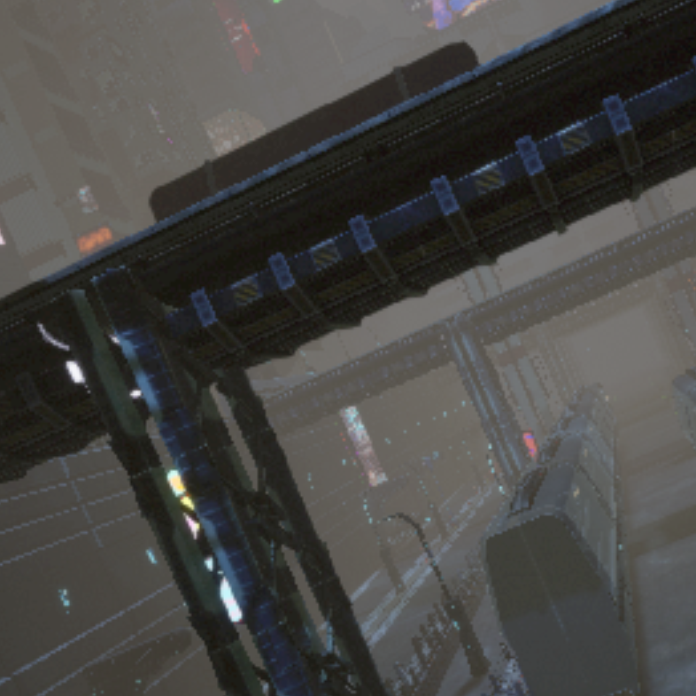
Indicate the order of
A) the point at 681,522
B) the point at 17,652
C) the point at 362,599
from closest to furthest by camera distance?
the point at 17,652 < the point at 681,522 < the point at 362,599

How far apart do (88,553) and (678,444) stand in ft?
134

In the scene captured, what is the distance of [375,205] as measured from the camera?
12981 mm

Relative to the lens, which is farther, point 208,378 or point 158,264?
point 208,378

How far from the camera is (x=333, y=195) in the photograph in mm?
12733

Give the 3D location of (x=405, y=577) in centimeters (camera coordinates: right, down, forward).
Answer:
(346, 1318, 4815)

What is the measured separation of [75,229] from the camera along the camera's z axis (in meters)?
81.4

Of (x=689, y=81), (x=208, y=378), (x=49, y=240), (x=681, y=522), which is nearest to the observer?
(x=689, y=81)

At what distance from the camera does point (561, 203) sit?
12.6 metres

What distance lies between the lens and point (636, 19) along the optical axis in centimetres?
1186

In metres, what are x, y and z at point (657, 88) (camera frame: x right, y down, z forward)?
(4.35, -3.62, 11.52)

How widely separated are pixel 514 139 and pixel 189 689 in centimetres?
2825

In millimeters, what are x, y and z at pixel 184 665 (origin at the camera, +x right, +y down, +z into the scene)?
(-6004, 12293, 33882)

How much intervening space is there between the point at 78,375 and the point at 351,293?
14.8ft

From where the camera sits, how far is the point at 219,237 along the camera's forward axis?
43.5 feet

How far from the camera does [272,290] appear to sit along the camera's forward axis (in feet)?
43.6

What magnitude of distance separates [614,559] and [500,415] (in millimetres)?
18459

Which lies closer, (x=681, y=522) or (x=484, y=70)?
(x=484, y=70)

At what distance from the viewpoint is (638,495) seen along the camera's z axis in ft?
152

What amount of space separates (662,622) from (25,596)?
66.7 ft

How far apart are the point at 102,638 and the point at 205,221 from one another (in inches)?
855

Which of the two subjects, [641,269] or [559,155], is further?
[641,269]

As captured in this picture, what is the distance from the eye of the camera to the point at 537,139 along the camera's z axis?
12.5 metres
